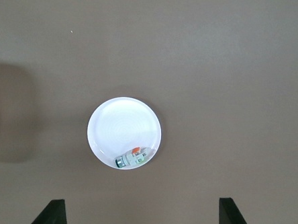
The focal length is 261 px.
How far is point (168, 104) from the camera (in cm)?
65.4
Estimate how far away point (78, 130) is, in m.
0.67
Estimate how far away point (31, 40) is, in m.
0.64
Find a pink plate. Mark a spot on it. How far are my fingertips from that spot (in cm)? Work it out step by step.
Where the fingertips would meet: at (142, 203), depth: about 16.4 cm
Pink plate: at (124, 133), depth: about 65.9 cm
Ahead = object depth - fingertip depth = 65.9 - 16.4 = 49.5 cm
Right of the fingertips: about -7.9 cm
Down from the fingertips: about 0.3 cm
Total distance = sqrt(ahead^2 + right^2 + down^2) = sqrt(49.5^2 + (-7.9)^2 + 0.3^2) = 50.1 cm
